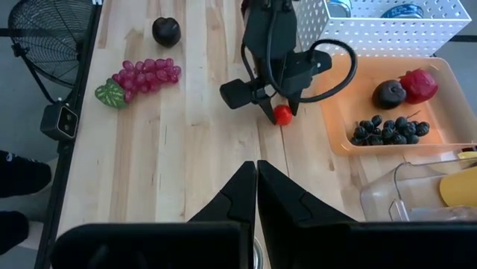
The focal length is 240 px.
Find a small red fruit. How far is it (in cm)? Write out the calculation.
Pixel: (282, 111)
Edges: (280, 104), (286, 125)
Apparent size = √((286 − 280)² + (125 − 104)²) = 22 px
Real size ≈ 3.8 cm
Depth = focal length × real size ÷ apparent size = 240 × 3.8 ÷ 22 = 41.5 cm
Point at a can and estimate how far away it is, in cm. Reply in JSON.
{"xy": [343, 11], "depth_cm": 49.4}
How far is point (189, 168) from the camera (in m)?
0.413
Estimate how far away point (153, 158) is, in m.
0.414
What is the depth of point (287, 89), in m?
0.349
